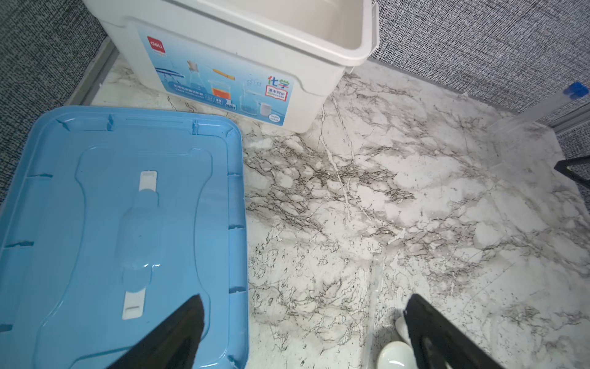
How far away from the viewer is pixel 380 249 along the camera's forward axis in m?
0.342

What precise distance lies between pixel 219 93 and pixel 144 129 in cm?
11.8

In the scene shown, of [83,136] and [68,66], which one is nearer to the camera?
[83,136]

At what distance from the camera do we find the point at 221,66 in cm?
25.6

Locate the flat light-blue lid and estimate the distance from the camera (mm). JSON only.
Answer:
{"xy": [96, 223], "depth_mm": 245}

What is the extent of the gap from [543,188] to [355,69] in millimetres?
554

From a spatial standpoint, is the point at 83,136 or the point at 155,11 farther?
the point at 83,136

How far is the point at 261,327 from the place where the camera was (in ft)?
0.858

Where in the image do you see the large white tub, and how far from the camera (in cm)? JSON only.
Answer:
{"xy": [223, 47], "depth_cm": 23.1}

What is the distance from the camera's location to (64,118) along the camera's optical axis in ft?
0.878

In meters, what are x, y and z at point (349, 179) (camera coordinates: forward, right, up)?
(0.372, 0.083, 0.017)

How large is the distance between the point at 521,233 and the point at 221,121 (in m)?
0.644

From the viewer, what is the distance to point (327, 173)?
0.364 m

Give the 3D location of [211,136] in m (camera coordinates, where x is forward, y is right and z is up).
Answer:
(0.320, -0.144, 0.077)

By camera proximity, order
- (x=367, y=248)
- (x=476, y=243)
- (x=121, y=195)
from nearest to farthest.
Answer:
(x=121, y=195)
(x=367, y=248)
(x=476, y=243)

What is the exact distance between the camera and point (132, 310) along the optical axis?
0.229m

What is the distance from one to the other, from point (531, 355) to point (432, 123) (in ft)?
1.462

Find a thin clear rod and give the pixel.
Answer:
(371,307)

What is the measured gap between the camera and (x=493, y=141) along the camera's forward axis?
531mm

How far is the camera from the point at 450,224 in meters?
0.401
